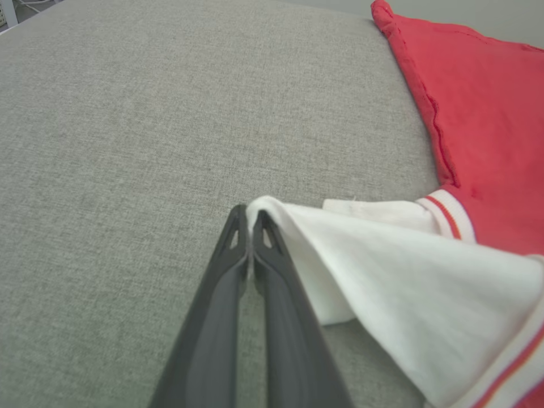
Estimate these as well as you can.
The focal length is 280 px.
more distant of point (274, 101) / point (41, 184)	point (274, 101)
point (465, 122) vs point (103, 228) nearer	point (103, 228)
real distance point (103, 228) to point (274, 101)	13.1cm
lens-to-point (444, 153) distance	17.0cm
